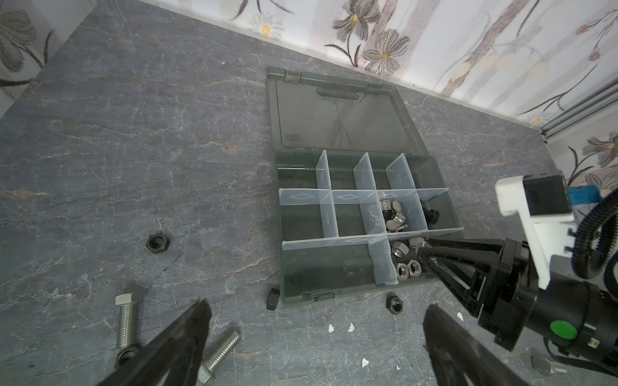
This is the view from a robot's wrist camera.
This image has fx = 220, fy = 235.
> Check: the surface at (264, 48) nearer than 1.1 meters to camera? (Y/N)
Y
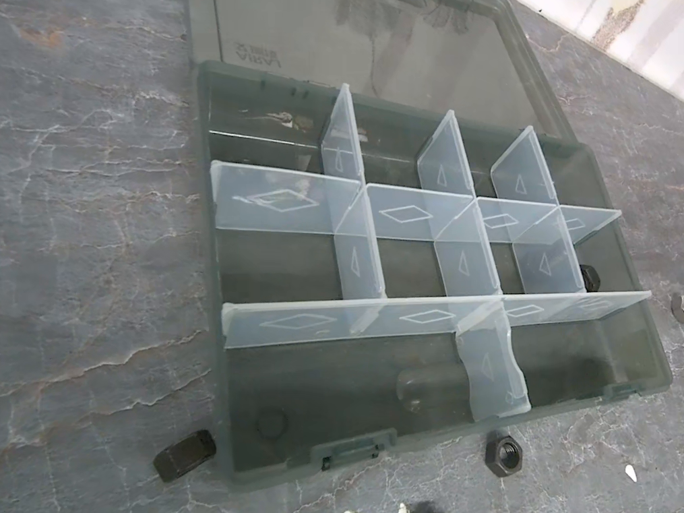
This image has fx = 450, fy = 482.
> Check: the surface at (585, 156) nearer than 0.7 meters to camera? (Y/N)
Y
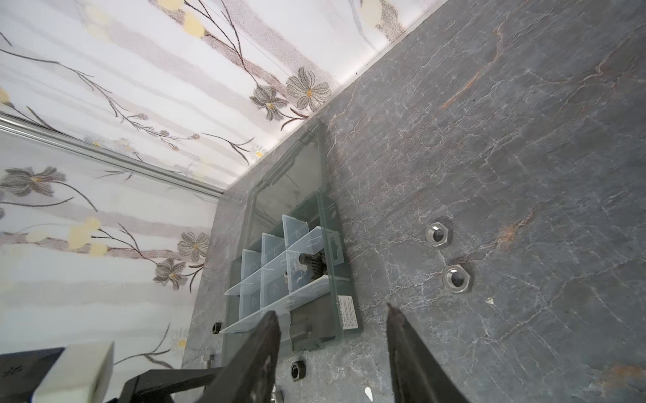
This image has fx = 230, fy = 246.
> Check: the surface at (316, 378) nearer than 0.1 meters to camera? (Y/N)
N
